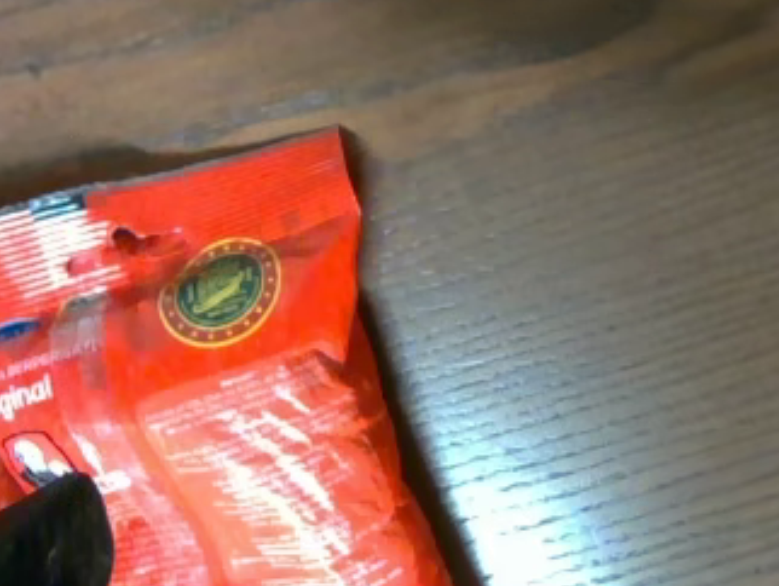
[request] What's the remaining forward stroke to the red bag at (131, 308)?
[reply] about 3.4 inches
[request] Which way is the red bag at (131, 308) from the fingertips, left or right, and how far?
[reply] 3.3 inches to the left
